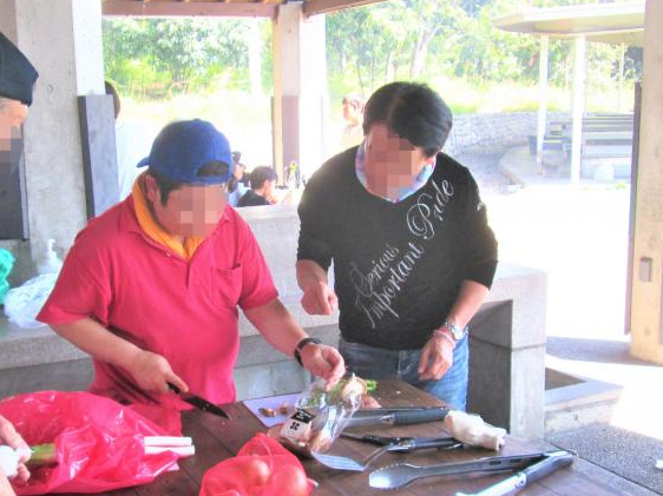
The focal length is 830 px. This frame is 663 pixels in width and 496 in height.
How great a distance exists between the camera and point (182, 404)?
7.56 ft

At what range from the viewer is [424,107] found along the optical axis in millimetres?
2460

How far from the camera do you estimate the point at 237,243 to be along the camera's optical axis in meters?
2.40

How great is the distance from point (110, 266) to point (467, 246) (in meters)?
1.19

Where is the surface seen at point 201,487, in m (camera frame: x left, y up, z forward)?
(0.28, -0.52, 1.77)

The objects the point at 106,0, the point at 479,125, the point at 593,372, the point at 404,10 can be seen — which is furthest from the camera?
the point at 404,10

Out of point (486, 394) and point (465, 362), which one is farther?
point (486, 394)

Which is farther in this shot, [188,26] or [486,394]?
[188,26]

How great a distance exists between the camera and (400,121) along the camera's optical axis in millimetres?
2474

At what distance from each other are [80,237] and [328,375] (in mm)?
775

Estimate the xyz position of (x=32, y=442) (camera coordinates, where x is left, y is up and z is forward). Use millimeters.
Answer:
(681, -443, 1838)

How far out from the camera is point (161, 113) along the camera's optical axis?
92.8 feet

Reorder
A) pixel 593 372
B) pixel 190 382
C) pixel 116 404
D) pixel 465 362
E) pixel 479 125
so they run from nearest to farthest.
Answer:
pixel 116 404 → pixel 190 382 → pixel 465 362 → pixel 593 372 → pixel 479 125

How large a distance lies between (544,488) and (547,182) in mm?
19455

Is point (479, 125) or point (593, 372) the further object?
point (479, 125)

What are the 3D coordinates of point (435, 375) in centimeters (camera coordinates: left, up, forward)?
(-32, -39, 257)

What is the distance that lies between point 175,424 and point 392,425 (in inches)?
22.9

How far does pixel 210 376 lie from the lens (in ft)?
7.77

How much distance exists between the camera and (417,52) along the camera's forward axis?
3489 cm

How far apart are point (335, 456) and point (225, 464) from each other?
13.8 inches

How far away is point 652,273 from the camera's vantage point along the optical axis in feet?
20.1

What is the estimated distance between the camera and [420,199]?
2.72m

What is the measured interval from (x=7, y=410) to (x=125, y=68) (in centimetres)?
2979
